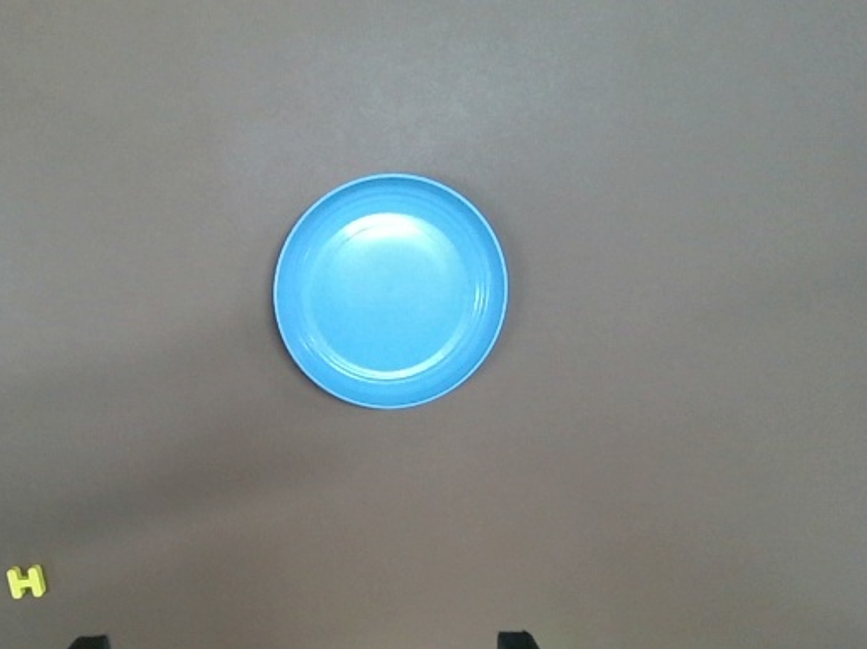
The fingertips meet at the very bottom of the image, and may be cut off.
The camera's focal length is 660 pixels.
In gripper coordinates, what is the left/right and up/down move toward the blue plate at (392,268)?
5.1 centimetres right, 13.0 centimetres up.

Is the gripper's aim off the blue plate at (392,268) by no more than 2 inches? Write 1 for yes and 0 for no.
0

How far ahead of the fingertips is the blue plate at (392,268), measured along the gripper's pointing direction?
41.7 centimetres.

